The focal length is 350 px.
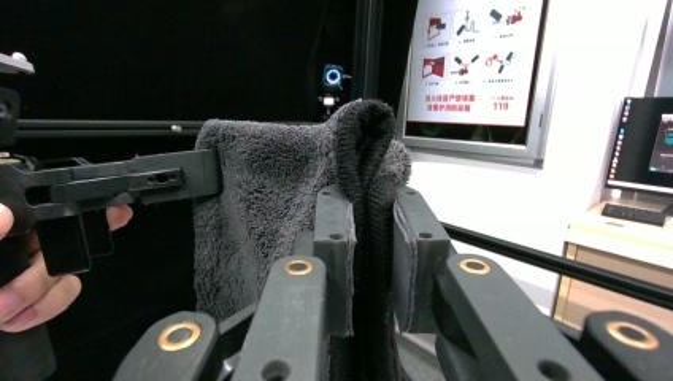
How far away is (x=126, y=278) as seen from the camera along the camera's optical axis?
3.636 ft

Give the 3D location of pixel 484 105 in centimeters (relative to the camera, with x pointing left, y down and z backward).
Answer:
(-56.0, -32.1, -128.2)

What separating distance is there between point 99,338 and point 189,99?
82.0cm

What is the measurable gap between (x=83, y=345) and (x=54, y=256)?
120.5 centimetres

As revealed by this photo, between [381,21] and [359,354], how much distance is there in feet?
4.481

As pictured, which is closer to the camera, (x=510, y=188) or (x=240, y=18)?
(x=240, y=18)

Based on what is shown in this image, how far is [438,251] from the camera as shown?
0.079m

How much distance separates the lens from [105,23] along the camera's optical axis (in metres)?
0.854

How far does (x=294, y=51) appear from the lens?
1244 millimetres

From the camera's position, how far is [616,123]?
1.335 metres

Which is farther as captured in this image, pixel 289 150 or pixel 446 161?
pixel 446 161

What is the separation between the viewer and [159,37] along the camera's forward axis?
3.091ft

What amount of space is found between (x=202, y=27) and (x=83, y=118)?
414 millimetres

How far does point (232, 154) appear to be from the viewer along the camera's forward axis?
0.178m

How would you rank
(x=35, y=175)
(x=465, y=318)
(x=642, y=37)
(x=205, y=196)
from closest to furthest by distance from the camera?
1. (x=465, y=318)
2. (x=35, y=175)
3. (x=205, y=196)
4. (x=642, y=37)

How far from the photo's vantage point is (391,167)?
0.108 m

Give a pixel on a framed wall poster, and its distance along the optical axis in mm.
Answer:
(476, 67), 1281 mm

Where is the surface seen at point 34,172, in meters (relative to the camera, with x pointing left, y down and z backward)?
(0.125, -0.008, -0.142)
